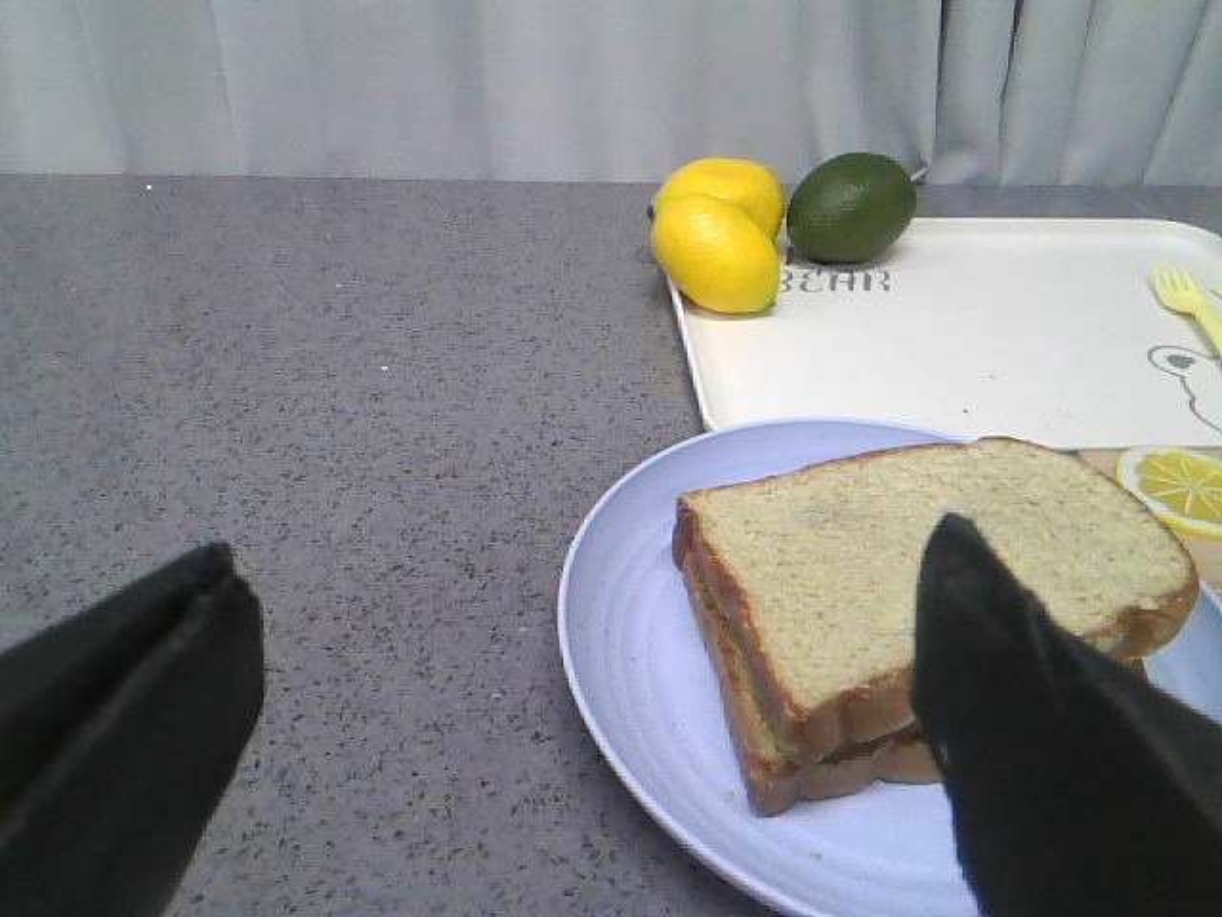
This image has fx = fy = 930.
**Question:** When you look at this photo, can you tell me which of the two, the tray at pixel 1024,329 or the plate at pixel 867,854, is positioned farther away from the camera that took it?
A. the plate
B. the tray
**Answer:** B

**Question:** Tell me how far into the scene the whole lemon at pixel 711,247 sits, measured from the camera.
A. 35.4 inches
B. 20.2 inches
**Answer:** B

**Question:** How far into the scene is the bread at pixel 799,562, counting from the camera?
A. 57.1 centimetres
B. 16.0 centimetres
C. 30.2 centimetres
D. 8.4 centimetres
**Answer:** C

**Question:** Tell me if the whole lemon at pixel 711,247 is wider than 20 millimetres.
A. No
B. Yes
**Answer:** B

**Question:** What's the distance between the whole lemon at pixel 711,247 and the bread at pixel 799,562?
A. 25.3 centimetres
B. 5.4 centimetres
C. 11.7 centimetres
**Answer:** A

